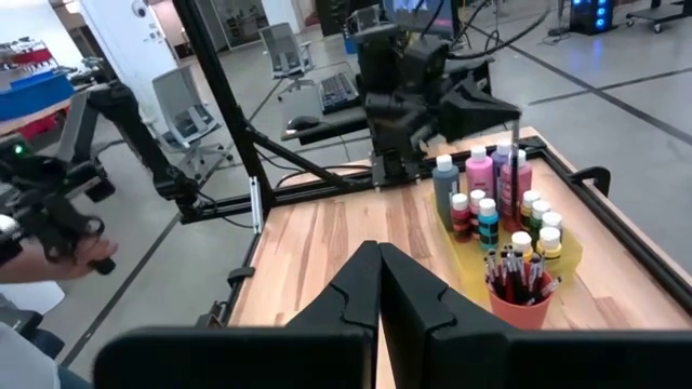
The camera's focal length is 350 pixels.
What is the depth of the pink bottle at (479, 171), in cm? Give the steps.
True size ≈ 8.3 cm
Opposite edges: (479, 146), (479, 189)
Apparent size = 189 − 146 = 43 px
Depth = focal length × true size ÷ apparent size = 350 × 8.3 ÷ 43 = 67.6 cm
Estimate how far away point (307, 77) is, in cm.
482.9
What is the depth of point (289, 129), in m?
1.258
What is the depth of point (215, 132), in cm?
365.9
